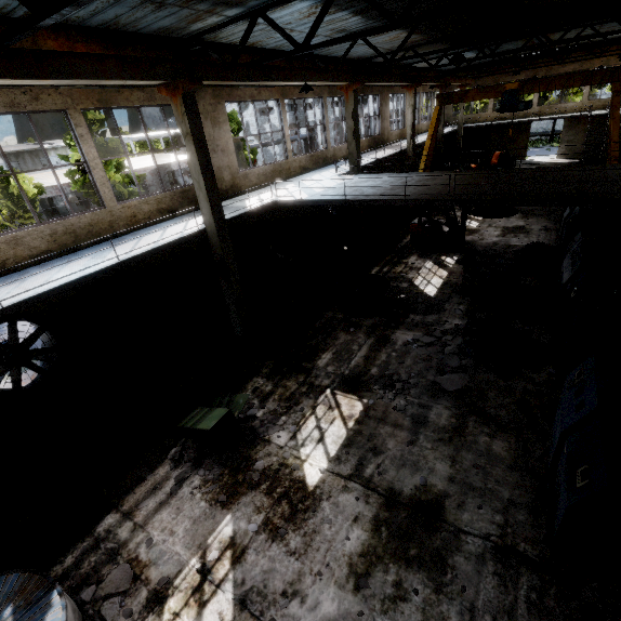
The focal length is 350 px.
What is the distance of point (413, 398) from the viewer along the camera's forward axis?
8.91 m

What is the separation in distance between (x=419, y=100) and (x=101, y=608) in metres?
39.0

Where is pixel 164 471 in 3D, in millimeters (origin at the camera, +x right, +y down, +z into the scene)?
(-3339, 3695, 7938)

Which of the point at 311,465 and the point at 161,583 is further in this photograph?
the point at 311,465

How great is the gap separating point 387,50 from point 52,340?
22.6 m

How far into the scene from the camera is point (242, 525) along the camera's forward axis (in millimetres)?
6593

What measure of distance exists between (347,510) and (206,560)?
269 centimetres

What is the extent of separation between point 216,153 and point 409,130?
1556 centimetres

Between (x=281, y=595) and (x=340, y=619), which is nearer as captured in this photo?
(x=340, y=619)

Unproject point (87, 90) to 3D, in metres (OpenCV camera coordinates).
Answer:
(-6.24, -6.15, 9.88)

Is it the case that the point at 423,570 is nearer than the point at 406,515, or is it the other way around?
the point at 423,570

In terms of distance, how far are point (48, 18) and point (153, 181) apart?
107ft

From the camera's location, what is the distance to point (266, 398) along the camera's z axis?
9636mm

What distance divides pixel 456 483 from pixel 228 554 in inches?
177

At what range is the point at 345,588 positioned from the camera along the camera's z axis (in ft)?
18.0

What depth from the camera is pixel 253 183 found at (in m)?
15.9

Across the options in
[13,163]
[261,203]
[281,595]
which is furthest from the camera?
[13,163]

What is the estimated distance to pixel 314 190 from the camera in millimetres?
14179

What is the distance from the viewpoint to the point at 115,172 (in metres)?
27.0

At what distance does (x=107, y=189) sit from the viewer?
10.7 m

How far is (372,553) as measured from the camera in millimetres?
5861

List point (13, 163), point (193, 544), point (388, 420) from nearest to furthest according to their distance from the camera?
point (193, 544), point (388, 420), point (13, 163)

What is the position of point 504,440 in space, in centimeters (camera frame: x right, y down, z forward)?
(425, 285, 746)
